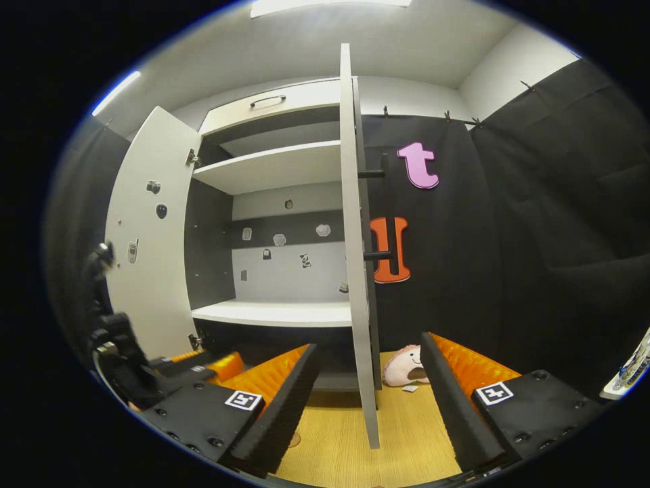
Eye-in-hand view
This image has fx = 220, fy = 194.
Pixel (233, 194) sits 29.5 inches from the camera.
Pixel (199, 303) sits 21.9 inches from the camera.
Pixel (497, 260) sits 26.8 inches from the camera.
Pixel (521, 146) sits 20.2 inches from the camera.
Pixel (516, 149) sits 21.3 inches from the camera.
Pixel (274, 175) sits 23.9 inches from the camera.
